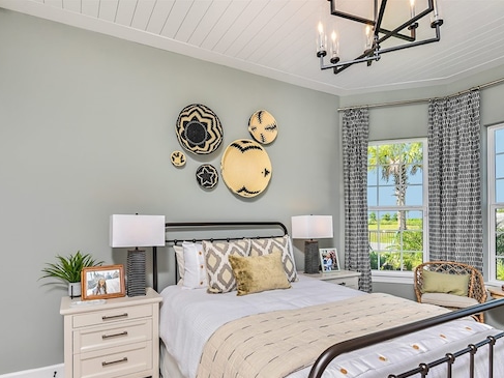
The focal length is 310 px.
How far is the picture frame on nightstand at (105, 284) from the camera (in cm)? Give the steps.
Edges: (80, 282), (125, 282)
Physical size: about 34.8 cm
Size in the image = 125 - 80 = 45 px
Depth = focal length * physical size / size in the image = 310 * 34.8 / 45 = 239.7 cm
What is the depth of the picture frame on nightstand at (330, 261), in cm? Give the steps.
Edges: (329, 247), (329, 271)
Physical size: about 29.0 cm
Size in the image = 271 - 247 = 24 px
Depth = focal length * physical size / size in the image = 310 * 29.0 / 24 = 374.6 cm
